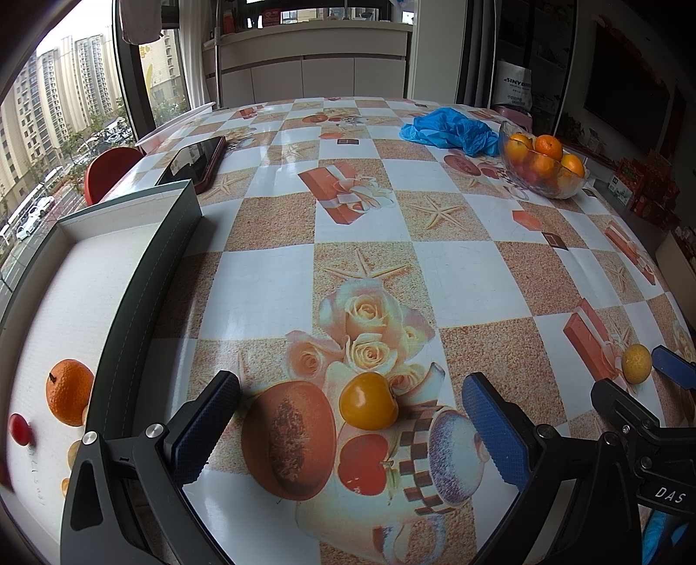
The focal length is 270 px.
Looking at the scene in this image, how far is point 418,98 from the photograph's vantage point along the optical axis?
113.9 cm

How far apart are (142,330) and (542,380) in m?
0.218

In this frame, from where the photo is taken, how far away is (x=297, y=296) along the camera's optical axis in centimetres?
14.4

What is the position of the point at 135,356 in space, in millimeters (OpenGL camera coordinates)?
(-114, -31, -106)

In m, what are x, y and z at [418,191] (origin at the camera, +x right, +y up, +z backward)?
(0.058, 0.090, -0.212)

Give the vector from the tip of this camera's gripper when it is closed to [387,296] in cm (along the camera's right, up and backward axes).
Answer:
(2.0, 3.5, -1.4)

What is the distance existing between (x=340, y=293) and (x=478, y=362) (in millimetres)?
81

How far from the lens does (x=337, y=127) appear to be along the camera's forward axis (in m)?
0.322

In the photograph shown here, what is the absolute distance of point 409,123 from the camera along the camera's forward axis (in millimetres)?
350

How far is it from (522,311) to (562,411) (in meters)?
0.065

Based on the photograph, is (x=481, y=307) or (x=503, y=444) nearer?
(x=503, y=444)

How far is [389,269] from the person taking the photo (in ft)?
0.513

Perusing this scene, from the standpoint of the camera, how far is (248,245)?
17.0cm

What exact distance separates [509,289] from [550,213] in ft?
0.490

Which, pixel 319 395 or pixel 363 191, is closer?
pixel 319 395

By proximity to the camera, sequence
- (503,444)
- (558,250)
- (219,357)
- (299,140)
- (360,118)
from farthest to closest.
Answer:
(360,118) → (299,140) → (558,250) → (219,357) → (503,444)

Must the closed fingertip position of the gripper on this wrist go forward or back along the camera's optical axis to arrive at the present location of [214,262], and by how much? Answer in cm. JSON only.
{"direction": "forward", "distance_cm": 2.9}

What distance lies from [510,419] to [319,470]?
74mm

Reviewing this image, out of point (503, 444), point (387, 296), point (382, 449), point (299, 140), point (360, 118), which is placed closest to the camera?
point (503, 444)

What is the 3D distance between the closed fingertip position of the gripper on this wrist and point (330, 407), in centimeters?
2.7

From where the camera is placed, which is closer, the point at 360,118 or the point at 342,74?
the point at 360,118

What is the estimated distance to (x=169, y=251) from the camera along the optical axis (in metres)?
0.144

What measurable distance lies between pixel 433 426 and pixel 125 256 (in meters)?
0.245

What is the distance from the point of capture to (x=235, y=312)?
5.39 inches

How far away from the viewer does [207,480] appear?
8.3 cm

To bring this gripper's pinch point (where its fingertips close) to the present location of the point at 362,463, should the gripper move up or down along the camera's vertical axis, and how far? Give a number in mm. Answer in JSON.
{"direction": "down", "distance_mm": 32}

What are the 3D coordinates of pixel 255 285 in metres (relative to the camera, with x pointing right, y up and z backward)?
(-0.055, 0.007, -0.148)
